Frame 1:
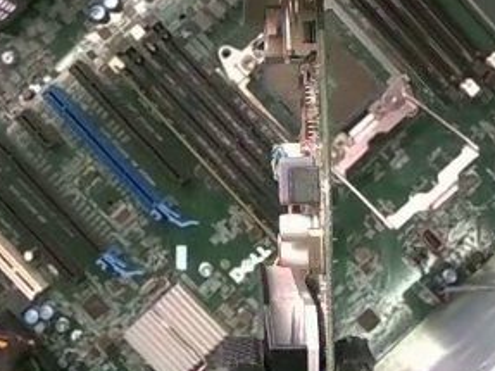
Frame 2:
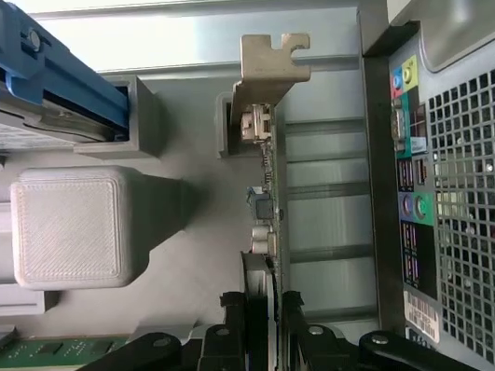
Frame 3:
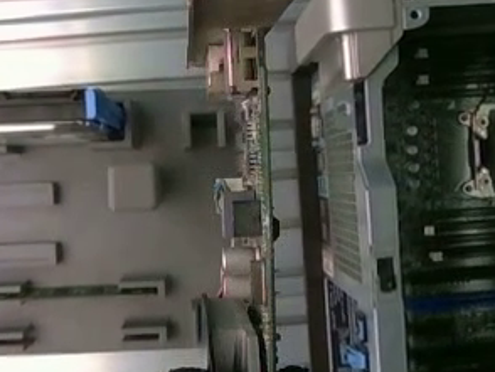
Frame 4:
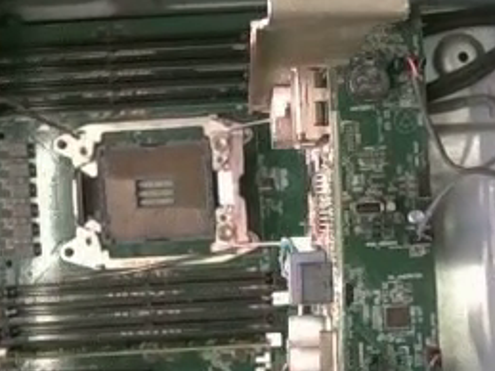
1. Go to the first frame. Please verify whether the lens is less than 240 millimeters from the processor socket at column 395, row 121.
No
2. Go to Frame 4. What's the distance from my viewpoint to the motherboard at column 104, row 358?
~387 millimeters
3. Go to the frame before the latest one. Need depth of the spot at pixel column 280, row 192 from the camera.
~542 millimeters
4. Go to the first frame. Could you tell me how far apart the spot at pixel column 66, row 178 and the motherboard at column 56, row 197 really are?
~13 millimeters
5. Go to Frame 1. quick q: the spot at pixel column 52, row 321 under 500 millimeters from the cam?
Yes
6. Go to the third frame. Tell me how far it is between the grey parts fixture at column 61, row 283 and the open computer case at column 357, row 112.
~280 millimeters
